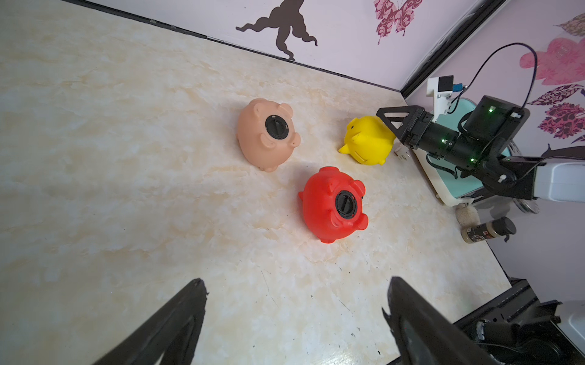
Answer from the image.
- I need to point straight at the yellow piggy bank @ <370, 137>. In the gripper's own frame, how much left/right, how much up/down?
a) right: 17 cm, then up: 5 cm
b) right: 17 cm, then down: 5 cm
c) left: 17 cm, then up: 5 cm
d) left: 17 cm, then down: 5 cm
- b) right: 17 cm, then down: 5 cm
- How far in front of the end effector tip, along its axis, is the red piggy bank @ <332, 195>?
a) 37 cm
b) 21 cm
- b) 21 cm
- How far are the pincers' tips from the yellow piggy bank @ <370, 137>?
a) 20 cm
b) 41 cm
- b) 41 cm
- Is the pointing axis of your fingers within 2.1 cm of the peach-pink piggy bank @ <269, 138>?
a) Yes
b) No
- b) No
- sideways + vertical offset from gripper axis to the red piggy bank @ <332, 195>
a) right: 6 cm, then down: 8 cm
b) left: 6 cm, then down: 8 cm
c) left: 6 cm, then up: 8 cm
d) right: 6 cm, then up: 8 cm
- a) right: 6 cm, then down: 8 cm
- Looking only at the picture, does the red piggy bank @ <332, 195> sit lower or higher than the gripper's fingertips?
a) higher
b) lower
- a) higher
